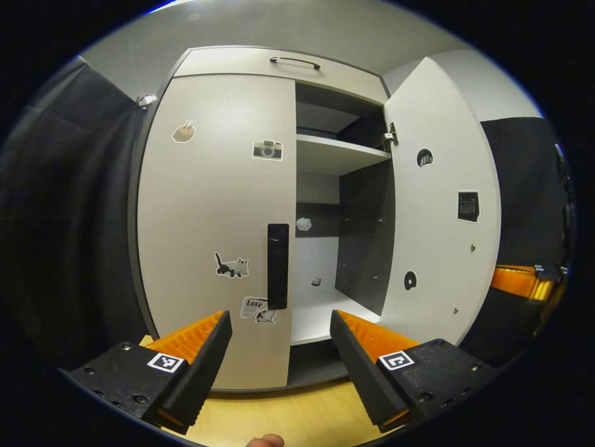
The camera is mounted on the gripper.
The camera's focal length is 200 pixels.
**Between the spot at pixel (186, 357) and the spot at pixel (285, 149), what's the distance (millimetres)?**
My estimate is 323 millimetres.

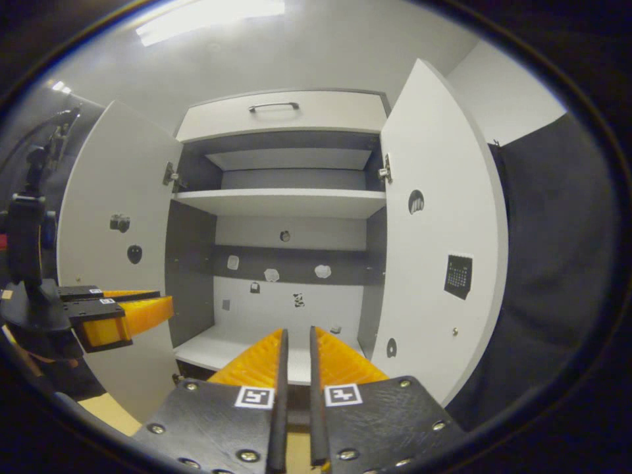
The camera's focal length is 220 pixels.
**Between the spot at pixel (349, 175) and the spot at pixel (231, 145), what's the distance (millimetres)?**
My estimate is 405 millimetres.

